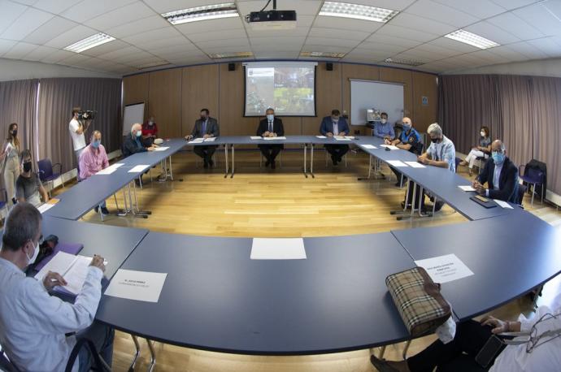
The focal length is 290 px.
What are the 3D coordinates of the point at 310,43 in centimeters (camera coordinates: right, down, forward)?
(64, -297, 603)

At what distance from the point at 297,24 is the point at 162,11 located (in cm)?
204

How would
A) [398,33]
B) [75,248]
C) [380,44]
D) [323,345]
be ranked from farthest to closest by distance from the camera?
[380,44]
[398,33]
[75,248]
[323,345]

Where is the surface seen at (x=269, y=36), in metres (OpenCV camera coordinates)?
(-0.21, -2.82, 5.46)

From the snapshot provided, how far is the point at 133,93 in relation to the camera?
8969 millimetres

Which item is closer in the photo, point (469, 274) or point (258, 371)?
point (469, 274)

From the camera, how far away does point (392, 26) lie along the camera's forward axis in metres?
4.43

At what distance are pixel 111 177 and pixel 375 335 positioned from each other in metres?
3.58

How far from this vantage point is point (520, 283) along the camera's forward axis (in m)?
1.50

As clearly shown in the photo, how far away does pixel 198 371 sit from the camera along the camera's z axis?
1847mm

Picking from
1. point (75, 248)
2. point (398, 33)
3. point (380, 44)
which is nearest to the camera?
point (75, 248)

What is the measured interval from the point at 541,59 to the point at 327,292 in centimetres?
668

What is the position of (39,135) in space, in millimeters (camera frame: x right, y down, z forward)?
(-4515, -952, 5418)

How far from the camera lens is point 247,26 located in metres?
4.68

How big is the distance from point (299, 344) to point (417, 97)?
31.9 ft

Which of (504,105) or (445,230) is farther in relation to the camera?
(504,105)

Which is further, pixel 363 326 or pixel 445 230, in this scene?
pixel 445 230

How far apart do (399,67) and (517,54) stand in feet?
11.9

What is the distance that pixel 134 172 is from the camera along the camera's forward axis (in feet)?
12.6

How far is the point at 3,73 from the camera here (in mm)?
4551

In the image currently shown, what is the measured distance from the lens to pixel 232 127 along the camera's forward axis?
892 centimetres

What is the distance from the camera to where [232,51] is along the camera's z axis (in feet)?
22.2

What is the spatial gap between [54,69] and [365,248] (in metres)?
7.02
